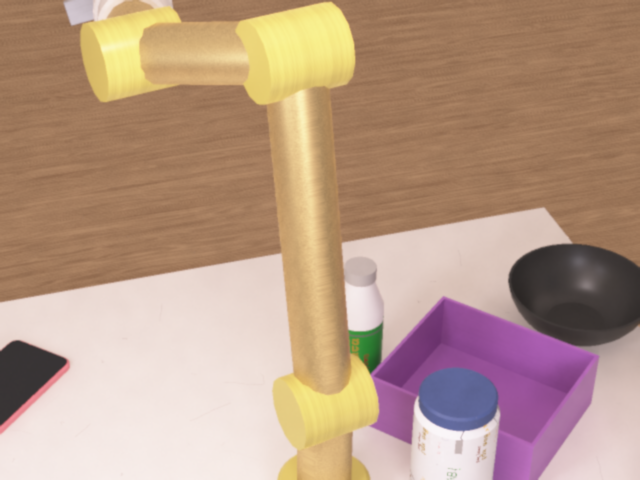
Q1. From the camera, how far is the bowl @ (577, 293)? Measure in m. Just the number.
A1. 1.42

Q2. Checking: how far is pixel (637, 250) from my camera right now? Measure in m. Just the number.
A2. 2.96

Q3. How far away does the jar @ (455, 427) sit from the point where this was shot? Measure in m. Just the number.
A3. 1.09

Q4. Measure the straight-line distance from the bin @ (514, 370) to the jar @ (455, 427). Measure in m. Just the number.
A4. 0.24

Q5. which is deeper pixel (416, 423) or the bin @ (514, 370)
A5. bin @ (514, 370)

